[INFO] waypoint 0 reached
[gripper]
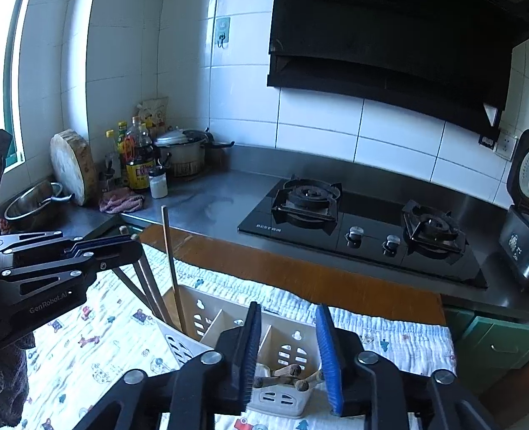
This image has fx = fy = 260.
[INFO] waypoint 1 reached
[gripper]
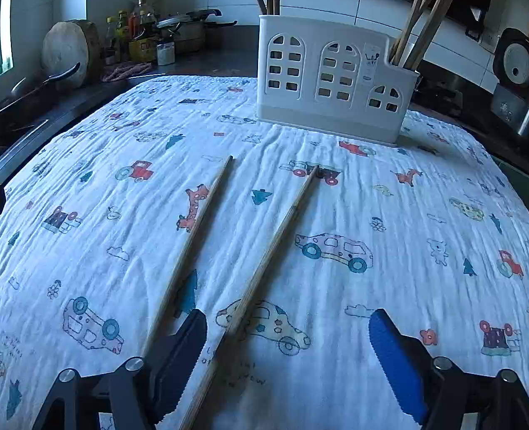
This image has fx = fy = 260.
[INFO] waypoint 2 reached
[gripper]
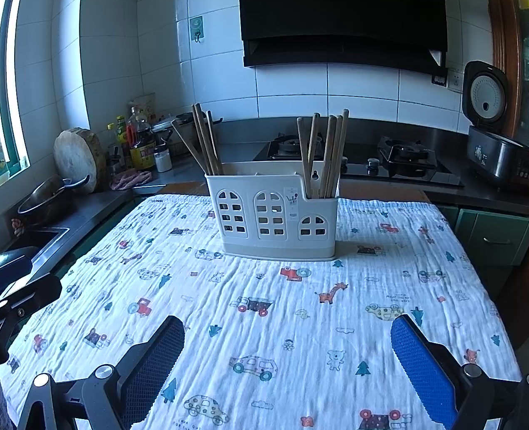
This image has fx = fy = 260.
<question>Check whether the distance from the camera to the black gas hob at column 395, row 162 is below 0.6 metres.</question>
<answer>No</answer>
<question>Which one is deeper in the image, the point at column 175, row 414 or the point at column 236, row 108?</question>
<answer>In this photo, of the point at column 236, row 108 and the point at column 175, row 414, the more distant one is the point at column 236, row 108.</answer>
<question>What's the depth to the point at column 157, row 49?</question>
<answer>From where the picture was taken, the point at column 157, row 49 is about 1.094 metres away.</answer>
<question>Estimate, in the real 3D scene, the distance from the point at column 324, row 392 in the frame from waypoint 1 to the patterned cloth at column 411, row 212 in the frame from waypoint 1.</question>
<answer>From the point at column 324, row 392 in the frame from waypoint 1 to the patterned cloth at column 411, row 212 in the frame from waypoint 1 it is 0.168 metres.</answer>
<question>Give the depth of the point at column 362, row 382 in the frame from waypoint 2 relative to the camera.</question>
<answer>The camera is separated from the point at column 362, row 382 in the frame from waypoint 2 by 0.208 metres.</answer>
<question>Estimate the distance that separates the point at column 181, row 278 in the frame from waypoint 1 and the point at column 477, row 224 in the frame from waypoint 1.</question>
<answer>The Euclidean distance from the point at column 181, row 278 in the frame from waypoint 1 to the point at column 477, row 224 in the frame from waypoint 1 measures 0.274 metres.</answer>
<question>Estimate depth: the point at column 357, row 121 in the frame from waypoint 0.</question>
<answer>The point at column 357, row 121 in the frame from waypoint 0 sits 0.895 metres from the camera.</answer>
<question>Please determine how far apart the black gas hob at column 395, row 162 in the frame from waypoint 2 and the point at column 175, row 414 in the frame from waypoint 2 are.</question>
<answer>Measured point to point, the black gas hob at column 395, row 162 in the frame from waypoint 2 and the point at column 175, row 414 in the frame from waypoint 2 are 0.940 metres apart.</answer>
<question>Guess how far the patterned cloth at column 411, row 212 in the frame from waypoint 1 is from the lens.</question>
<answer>The camera sees the patterned cloth at column 411, row 212 in the frame from waypoint 1 at a depth of 0.200 metres.</answer>
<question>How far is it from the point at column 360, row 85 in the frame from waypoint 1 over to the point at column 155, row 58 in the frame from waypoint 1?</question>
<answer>The distance from the point at column 360, row 85 in the frame from waypoint 1 to the point at column 155, row 58 in the frame from waypoint 1 is 0.837 metres.</answer>
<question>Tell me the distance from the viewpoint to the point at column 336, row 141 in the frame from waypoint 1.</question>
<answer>The camera sees the point at column 336, row 141 in the frame from waypoint 1 at a depth of 0.290 metres.</answer>
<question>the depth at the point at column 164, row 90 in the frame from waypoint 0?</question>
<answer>The z-distance from the camera to the point at column 164, row 90 in the frame from waypoint 0 is 1.122 metres.</answer>
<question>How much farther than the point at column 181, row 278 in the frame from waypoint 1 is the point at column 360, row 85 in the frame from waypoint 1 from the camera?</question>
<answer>From the viewpoint, the point at column 360, row 85 in the frame from waypoint 1 is farther than the point at column 181, row 278 in the frame from waypoint 1 by approximately 0.107 metres.</answer>
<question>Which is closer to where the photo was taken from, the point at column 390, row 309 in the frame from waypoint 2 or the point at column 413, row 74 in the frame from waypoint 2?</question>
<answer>Comparing the point at column 390, row 309 in the frame from waypoint 2 and the point at column 413, row 74 in the frame from waypoint 2, the smaller distance from the camera belongs to the point at column 390, row 309 in the frame from waypoint 2.</answer>
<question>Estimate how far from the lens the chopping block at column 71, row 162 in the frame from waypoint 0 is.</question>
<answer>Seen from the camera, the chopping block at column 71, row 162 in the frame from waypoint 0 lies at a depth of 0.702 metres.</answer>
